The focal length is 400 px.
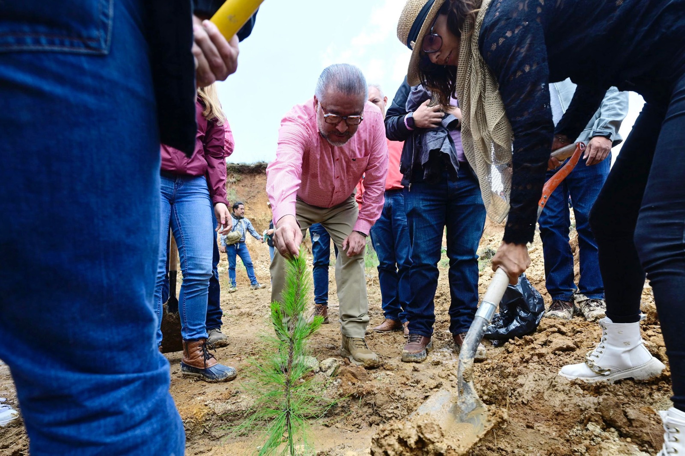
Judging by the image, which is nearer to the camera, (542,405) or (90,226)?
(90,226)

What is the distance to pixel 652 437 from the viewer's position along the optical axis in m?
1.32

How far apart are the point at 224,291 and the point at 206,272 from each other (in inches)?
259

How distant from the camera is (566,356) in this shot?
2088mm

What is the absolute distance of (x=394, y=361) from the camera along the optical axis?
2.55 m

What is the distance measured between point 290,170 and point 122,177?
1.83 metres

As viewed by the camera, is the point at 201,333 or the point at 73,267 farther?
the point at 201,333

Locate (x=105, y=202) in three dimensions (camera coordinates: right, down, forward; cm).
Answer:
(-34, -4, 57)

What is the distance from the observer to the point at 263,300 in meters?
6.39

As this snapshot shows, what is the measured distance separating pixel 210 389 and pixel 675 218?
2173 mm

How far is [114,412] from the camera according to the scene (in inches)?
21.9

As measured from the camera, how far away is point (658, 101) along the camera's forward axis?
1.41m

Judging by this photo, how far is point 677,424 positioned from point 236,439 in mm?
1664

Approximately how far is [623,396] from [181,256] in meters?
2.21

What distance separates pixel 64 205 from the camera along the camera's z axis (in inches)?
21.2

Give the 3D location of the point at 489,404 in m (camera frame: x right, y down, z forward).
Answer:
(0.61, 0.73, 1.65)

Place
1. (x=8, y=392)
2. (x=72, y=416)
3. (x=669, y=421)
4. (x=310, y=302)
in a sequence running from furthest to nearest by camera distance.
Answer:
(x=310, y=302) > (x=8, y=392) > (x=669, y=421) > (x=72, y=416)

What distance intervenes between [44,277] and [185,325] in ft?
6.17

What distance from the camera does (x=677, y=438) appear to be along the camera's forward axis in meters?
1.03

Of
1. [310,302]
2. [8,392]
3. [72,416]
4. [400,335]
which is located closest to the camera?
[72,416]

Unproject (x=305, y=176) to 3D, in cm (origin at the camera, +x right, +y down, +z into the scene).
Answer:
(-25, -35, 269)

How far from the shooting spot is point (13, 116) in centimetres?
50
